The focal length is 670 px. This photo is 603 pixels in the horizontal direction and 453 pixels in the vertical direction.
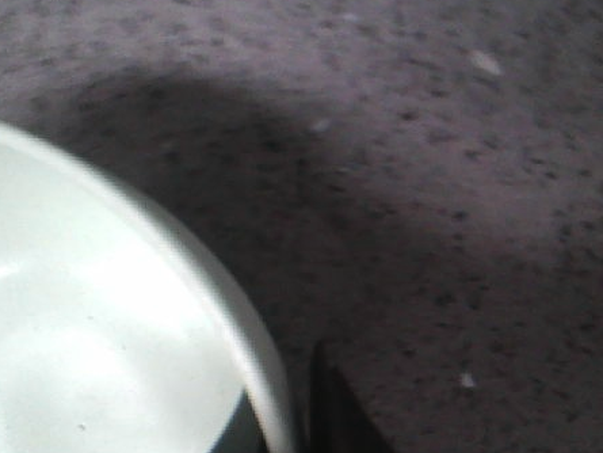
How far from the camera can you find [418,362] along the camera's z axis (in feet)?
0.499

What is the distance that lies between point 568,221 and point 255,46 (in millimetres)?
80

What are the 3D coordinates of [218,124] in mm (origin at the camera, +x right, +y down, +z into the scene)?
(-20, -24, 158)

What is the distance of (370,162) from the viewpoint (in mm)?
153

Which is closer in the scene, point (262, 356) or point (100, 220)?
point (262, 356)

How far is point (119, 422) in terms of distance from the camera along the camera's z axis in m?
0.147

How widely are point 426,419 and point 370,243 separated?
42 millimetres

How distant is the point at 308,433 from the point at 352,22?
0.309 ft

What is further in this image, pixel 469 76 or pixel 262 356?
pixel 469 76

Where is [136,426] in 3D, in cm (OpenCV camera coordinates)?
(-3.7, 4.4, 14.6)

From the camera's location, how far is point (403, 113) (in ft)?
0.496

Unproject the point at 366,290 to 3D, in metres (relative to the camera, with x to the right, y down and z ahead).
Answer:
(0.015, 0.015, 0.154)

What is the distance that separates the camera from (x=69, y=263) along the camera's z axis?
0.465 feet

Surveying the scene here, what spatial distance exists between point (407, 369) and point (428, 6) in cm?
8.1

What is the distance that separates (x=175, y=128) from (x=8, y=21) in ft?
0.167

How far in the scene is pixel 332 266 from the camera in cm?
15.5

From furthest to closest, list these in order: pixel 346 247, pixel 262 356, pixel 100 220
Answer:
pixel 346 247 > pixel 100 220 > pixel 262 356

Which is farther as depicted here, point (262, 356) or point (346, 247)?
point (346, 247)

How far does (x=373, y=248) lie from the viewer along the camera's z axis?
0.153 meters

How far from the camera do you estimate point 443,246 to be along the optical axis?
0.150m

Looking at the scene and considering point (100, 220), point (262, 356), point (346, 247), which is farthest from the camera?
point (346, 247)

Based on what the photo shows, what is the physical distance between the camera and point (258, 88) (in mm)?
157

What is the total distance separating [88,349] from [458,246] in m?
0.085
